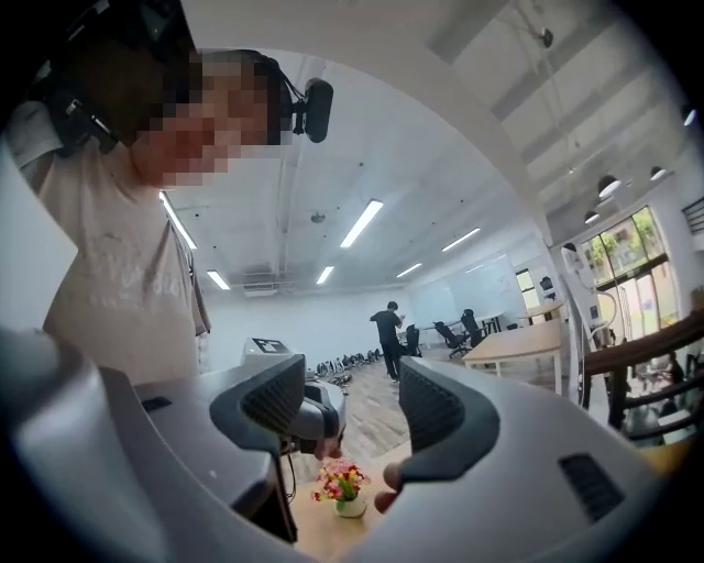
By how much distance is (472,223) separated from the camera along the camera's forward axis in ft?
13.34

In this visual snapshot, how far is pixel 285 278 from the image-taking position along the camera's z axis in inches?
202.88

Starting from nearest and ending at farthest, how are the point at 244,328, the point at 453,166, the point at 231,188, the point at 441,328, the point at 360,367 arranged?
the point at 231,188
the point at 453,166
the point at 441,328
the point at 244,328
the point at 360,367

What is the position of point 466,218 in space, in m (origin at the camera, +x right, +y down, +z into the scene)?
(3.305, -1.729, 4.110)

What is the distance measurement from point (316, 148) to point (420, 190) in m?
2.23

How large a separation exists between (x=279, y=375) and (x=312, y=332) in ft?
18.96

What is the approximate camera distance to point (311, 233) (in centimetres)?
367.0

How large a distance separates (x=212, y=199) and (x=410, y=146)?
327.5 centimetres

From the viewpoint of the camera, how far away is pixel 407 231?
4441 mm

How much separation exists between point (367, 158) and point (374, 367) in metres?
5.55

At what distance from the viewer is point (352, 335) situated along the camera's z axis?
5.86 metres

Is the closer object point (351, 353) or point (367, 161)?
point (367, 161)

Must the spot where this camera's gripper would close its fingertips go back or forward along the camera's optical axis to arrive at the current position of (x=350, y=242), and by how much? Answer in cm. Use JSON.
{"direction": "forward", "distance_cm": 286.6}

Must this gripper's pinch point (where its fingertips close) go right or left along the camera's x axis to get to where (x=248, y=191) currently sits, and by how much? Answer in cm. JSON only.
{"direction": "left", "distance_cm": 166.5}

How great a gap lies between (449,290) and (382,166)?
4440 millimetres

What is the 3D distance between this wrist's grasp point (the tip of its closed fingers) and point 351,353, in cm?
611.7

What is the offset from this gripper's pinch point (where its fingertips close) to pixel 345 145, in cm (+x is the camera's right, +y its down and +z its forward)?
(-8.9, -190.1, 185.3)

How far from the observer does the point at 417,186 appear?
9.687 feet

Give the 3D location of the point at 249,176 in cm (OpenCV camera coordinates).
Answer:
(-152.5, -149.4, 198.8)

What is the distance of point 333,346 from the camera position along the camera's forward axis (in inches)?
215.70

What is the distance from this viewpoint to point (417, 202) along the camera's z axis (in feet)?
11.18

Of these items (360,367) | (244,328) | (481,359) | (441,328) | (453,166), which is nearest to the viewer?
(481,359)

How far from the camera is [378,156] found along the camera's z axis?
2.23 metres

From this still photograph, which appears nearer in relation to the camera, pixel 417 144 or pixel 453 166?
pixel 417 144

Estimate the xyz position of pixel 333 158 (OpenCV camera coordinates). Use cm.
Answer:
(-27.8, -174.7, 212.4)

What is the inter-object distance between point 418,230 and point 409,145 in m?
2.67
